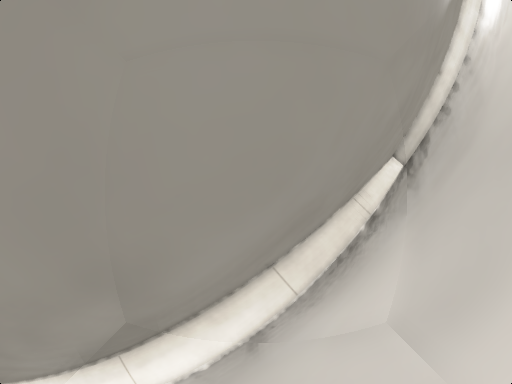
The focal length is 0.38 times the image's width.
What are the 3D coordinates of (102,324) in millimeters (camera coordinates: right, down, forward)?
(-211, 182, 158)

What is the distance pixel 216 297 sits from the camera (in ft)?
1.489

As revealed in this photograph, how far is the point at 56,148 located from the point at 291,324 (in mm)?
378

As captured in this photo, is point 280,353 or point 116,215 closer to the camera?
point 116,215

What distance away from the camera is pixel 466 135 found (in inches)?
5.81

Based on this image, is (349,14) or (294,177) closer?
(349,14)

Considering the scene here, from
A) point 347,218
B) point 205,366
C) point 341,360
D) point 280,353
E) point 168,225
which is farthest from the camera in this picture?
point 347,218

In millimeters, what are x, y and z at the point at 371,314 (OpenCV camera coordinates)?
(89, 95, 109)

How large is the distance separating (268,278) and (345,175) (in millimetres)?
405

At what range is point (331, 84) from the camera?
0.453ft

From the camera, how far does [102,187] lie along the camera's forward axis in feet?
0.243

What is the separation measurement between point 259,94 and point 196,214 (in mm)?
98

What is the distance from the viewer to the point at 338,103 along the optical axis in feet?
0.551

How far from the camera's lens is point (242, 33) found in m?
0.067

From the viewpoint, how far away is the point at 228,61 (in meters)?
0.075

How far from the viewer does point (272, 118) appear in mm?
125

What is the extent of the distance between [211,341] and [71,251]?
1.718 ft

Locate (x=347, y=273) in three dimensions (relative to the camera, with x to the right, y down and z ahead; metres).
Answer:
(0.172, 0.154, 0.313)

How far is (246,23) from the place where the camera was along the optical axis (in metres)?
0.064

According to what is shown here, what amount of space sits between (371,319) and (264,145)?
0.512 feet

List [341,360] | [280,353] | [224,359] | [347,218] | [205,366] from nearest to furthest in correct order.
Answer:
[341,360], [280,353], [224,359], [205,366], [347,218]

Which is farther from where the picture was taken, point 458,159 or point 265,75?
point 458,159

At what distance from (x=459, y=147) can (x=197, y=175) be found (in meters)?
0.339
